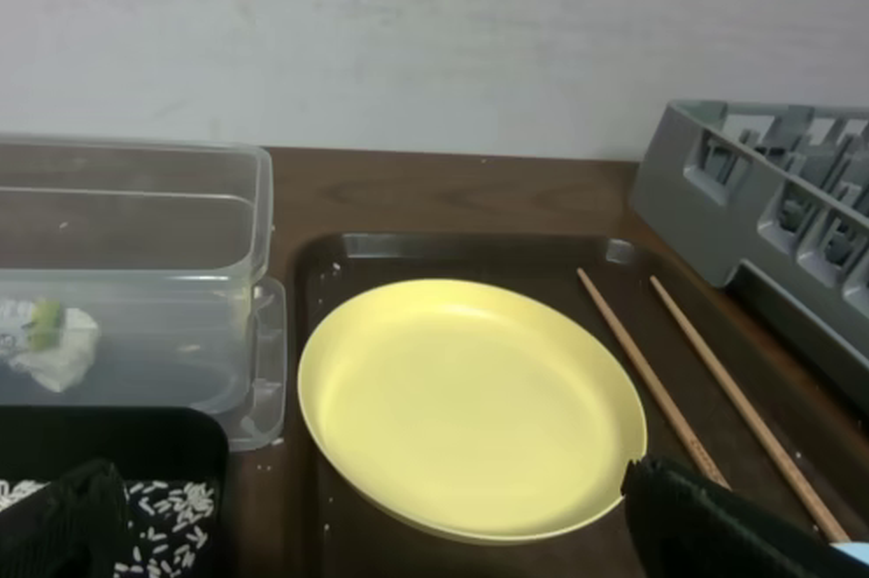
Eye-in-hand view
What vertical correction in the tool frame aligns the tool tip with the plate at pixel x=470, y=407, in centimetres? down by 12.7 cm
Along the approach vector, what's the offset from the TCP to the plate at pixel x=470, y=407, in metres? 0.185 m
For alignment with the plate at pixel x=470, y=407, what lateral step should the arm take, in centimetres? right by 5.6 cm
